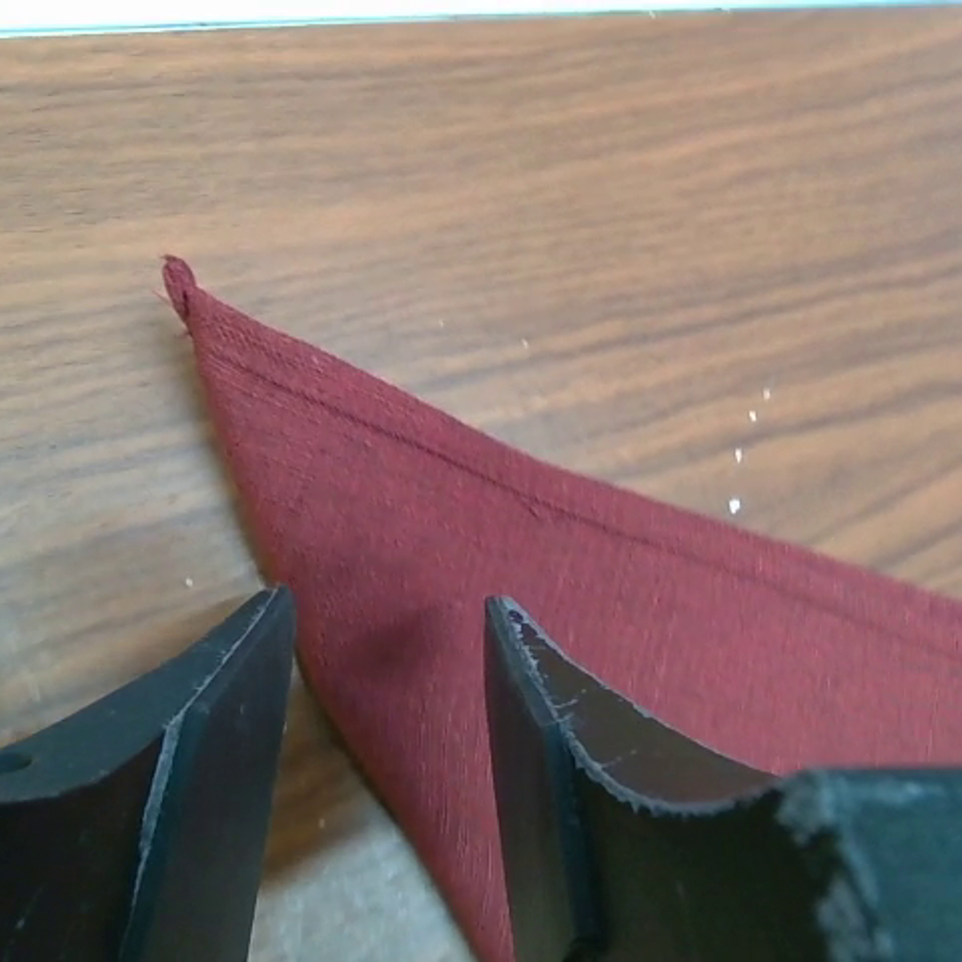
Distance from the fingertips to the fabric at (784, 656): 12 cm.
